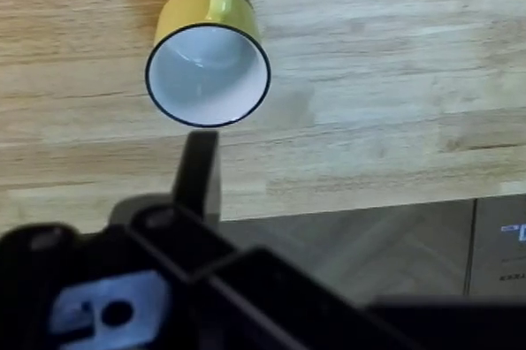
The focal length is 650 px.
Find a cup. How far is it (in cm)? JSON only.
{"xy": [207, 63], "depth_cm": 57.0}
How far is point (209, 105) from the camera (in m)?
0.538
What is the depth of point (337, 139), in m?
0.656
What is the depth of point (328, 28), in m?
0.585
